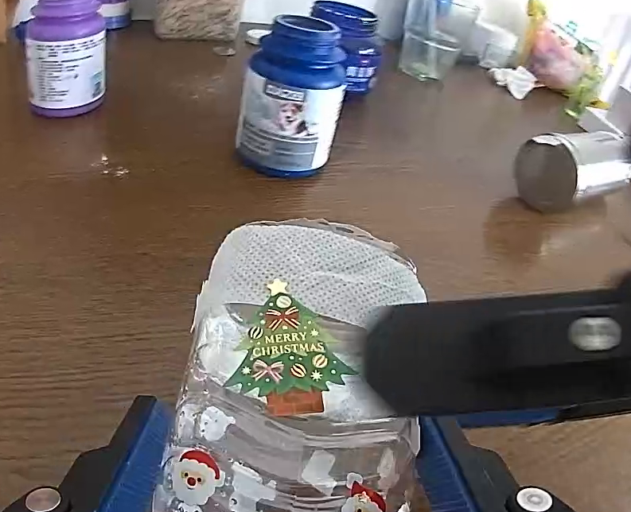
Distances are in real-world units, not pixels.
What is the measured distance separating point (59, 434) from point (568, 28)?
841mm

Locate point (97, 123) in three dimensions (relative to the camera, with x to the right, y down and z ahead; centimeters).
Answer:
(-16.0, -10.0, 33.0)

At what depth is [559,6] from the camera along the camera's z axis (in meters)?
0.706

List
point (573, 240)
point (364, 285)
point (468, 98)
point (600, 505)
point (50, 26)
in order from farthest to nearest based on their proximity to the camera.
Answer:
point (468, 98) > point (573, 240) > point (50, 26) > point (600, 505) > point (364, 285)

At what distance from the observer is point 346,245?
0.126 m

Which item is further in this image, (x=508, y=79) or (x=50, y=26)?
(x=508, y=79)

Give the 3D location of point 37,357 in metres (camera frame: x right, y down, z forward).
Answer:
(-0.118, 0.042, 0.182)

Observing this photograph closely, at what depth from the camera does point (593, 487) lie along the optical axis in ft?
0.627

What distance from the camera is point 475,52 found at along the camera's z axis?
0.683 metres

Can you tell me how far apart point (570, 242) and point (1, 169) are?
1.366 ft

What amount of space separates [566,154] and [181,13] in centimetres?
40.6

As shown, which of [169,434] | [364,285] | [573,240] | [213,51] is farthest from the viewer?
[213,51]

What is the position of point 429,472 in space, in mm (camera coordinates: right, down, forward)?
(26, 47, 99)

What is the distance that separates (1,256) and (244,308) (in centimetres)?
18.0

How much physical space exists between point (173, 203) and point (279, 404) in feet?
0.668

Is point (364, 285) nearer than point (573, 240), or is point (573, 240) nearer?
point (364, 285)

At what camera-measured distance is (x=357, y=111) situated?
0.434 m

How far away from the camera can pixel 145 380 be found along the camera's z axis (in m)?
0.189

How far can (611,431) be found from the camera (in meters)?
0.219

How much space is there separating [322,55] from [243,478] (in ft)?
0.821

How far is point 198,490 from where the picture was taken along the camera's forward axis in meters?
0.087

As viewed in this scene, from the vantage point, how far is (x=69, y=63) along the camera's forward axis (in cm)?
30.0
